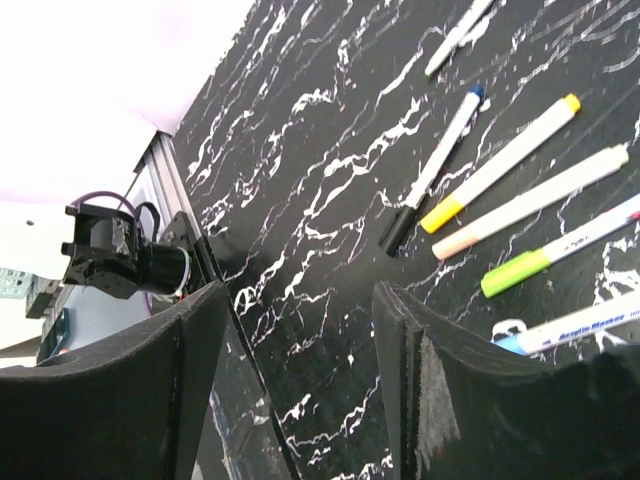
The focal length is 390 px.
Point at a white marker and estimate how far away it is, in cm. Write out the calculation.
Position in the image: (621, 310)
Endpoints: (566, 315), (574, 339)
Apparent span = √((574 - 566)² + (339 - 315)²) = 25 px
Actual span ≈ 1.3 cm
Depth = focal length × actual span / apparent span = 390 × 1.3 / 25 = 20.3 cm
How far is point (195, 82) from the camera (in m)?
0.641
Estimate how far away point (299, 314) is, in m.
0.362
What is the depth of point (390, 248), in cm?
30.4
